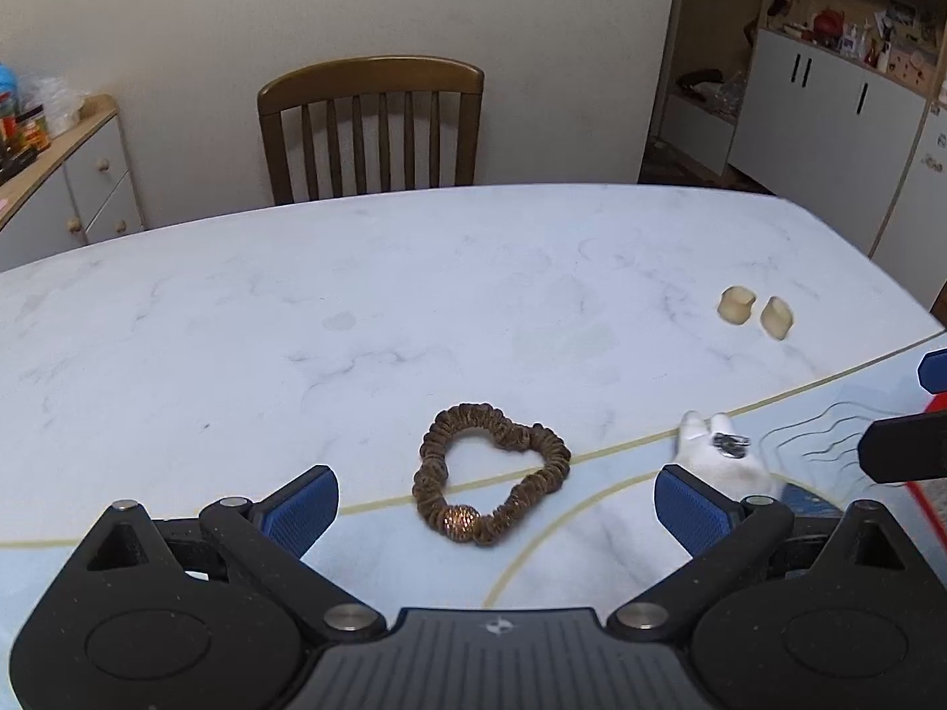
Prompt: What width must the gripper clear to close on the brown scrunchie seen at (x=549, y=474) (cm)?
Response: 6.1

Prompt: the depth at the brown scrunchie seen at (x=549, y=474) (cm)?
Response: 21.9

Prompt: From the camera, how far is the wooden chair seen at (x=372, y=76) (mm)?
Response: 845

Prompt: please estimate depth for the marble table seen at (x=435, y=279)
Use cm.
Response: 34.0

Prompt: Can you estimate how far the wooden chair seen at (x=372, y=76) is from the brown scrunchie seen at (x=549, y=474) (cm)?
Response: 90.0

